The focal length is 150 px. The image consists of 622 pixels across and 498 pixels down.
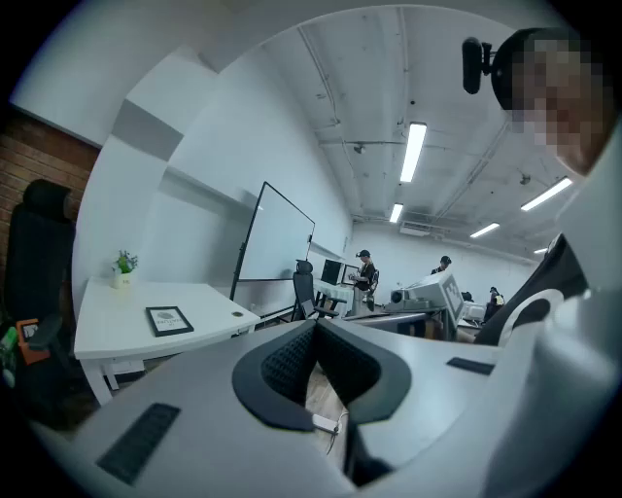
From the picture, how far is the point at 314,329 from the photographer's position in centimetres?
10.4

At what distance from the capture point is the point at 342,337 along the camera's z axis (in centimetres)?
8.1

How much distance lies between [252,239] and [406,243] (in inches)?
210.04

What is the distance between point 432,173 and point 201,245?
4.000 m

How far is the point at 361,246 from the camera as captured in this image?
17.503 feet

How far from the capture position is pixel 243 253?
1.149 m

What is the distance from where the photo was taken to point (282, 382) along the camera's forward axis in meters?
0.065

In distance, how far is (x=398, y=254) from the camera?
4835 mm

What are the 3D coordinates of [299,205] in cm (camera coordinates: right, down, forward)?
(-19.3, -61.0, 209.2)

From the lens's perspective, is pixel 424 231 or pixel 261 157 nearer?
pixel 261 157

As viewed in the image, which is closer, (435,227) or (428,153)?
(428,153)

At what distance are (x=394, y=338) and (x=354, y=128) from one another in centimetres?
266.8

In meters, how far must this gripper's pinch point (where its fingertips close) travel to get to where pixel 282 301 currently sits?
2.428

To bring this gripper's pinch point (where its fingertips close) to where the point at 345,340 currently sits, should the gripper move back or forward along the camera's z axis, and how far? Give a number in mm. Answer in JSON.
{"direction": "back", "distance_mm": 33}

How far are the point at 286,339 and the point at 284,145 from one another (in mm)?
1963

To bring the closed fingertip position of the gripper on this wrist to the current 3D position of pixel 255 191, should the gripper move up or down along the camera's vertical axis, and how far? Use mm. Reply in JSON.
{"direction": "up", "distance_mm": 597}

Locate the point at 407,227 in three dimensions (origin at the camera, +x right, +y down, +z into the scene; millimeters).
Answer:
(3219, -690, 4468)

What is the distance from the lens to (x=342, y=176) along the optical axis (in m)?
3.136

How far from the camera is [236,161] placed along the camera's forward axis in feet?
3.474

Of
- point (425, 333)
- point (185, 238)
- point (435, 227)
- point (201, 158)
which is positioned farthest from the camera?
point (435, 227)

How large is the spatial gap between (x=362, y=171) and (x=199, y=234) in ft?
10.792

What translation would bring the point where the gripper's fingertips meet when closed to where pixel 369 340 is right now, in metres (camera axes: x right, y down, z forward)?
(0.023, -0.001, -0.040)

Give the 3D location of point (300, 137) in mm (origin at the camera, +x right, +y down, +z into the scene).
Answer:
(-172, -1544, 1778)

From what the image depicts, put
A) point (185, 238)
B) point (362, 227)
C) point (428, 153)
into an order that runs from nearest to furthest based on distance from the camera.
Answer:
point (185, 238)
point (428, 153)
point (362, 227)

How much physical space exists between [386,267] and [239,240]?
4912 millimetres

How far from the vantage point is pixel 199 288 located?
0.858 meters

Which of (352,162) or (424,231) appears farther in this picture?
(424,231)
